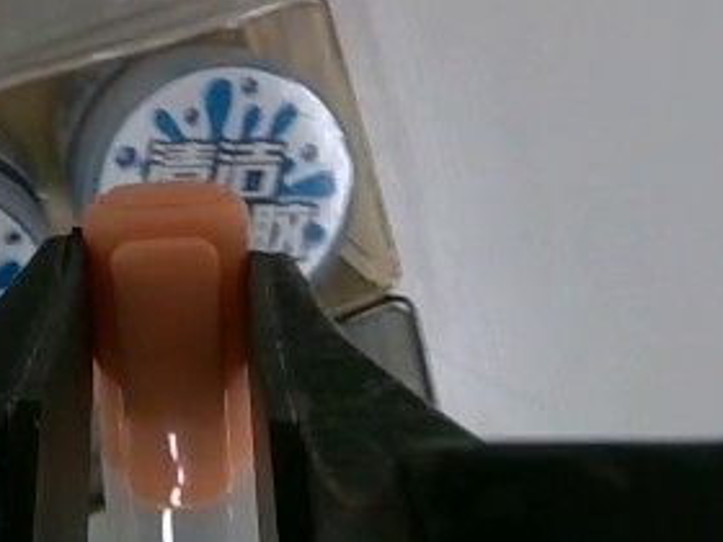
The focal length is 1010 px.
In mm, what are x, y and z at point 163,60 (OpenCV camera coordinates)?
(-44, -47, 218)

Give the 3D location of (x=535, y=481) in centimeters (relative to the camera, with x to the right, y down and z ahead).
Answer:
(0.6, 0.7, 3.6)

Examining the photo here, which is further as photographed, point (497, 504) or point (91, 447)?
point (91, 447)

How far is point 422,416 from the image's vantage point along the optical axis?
8.5 cm

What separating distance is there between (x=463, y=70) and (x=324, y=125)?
102 mm

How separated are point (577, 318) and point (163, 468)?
0.260m

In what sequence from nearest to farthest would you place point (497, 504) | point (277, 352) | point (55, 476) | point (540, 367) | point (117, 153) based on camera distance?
point (497, 504)
point (55, 476)
point (277, 352)
point (117, 153)
point (540, 367)

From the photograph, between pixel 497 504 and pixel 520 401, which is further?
pixel 520 401

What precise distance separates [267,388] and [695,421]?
340mm

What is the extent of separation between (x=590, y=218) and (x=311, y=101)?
0.157 m

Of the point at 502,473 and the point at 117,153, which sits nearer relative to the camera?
the point at 502,473

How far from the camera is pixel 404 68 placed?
312 mm

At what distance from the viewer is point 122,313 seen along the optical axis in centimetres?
11.1

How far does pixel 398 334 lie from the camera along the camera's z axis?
26.3 cm

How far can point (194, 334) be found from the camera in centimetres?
12.7

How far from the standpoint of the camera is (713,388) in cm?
40.2

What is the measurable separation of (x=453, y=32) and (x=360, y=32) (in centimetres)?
3.1

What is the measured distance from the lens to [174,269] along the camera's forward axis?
12.5 centimetres

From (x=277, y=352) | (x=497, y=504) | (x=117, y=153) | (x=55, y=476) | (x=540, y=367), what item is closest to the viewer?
(x=497, y=504)

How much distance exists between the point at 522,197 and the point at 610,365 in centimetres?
7.7

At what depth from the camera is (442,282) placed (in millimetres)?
343

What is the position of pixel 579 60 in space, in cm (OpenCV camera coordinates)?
(7.0, -6.9, 33.5)

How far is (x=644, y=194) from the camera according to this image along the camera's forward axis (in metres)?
0.362
